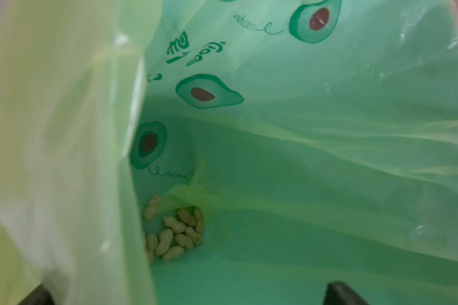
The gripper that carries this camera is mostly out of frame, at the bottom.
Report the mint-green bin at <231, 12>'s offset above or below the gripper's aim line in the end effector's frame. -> The up/down move of the end effector in its own frame that lines it up with the mint-green bin at <231, 12> is 0.071 meters up.
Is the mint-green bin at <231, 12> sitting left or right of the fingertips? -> To center on the mint-green bin at <231, 12>, the arm must translate right.
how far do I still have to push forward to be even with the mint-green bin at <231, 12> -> The fingertips would come level with the mint-green bin at <231, 12> after a forward move of 0.110 meters.
